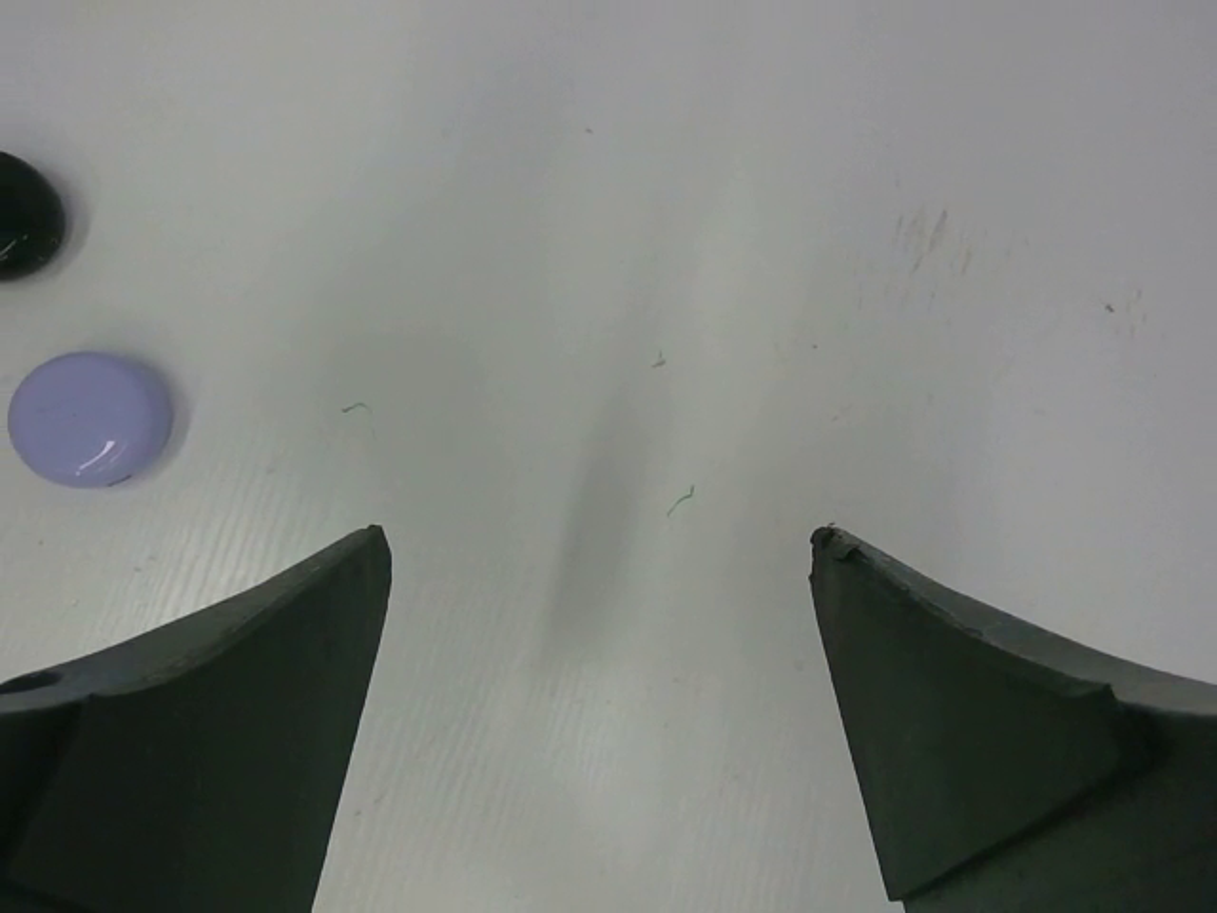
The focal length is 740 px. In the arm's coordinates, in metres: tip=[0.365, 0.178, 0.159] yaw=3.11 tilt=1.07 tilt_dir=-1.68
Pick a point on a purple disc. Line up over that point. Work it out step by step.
Purple disc: at (90, 413)
Spot straight below the gripper: (543, 566)
Error right in the picture ≈ -0.160 m
Error up in the picture ≈ 0.050 m
Picture right, in the arm's axes = (cos(yaw), sin(yaw)) = (cos(3.11), sin(3.11)) = (-1.000, 0.032)
Picture up, in the arm's axes = (-sin(yaw), cos(yaw)) = (-0.032, -1.000)
Move = error right × picture right + error up × picture up = -0.160 × (-1.000, 0.032) + 0.050 × (-0.032, -1.000) = (0.158, -0.055) m
Target = tip + move = (0.365, 0.178) + (0.158, -0.055) = (0.523, 0.123) m
Length of the move = √(0.158² + (-0.055)²) = 0.167 m
Lined up before the move (within 0.02 m)? 0.167 ≥ 0.02, so no
